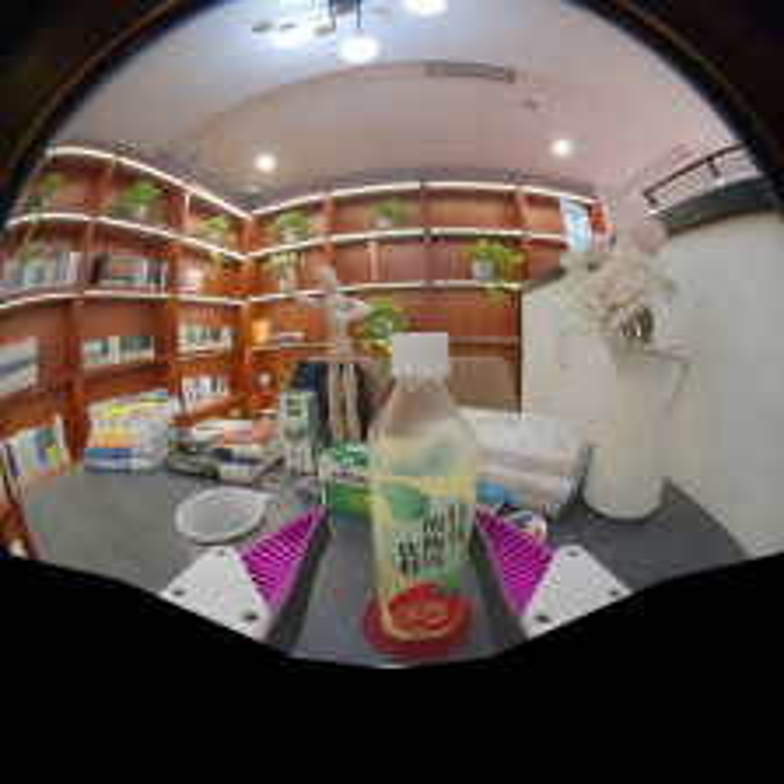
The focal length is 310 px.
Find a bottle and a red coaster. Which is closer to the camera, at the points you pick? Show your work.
Bottle: at (421, 453), depth ≈ 11.7 cm
Red coaster: at (372, 617), depth ≈ 19.6 cm
Depths: 11.7 < 19.6
Closer to the camera: bottle
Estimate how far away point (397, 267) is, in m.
2.36
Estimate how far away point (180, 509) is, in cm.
18.7
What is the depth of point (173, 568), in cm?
21.1
